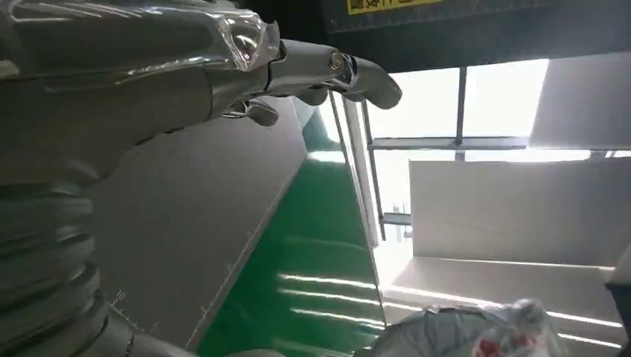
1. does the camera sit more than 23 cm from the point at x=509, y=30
yes
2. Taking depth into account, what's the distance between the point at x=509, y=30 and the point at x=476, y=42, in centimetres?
2.8 cm
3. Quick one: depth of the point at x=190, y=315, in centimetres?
29.8 cm
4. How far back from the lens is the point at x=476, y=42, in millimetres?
304 mm
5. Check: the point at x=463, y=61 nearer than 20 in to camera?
yes
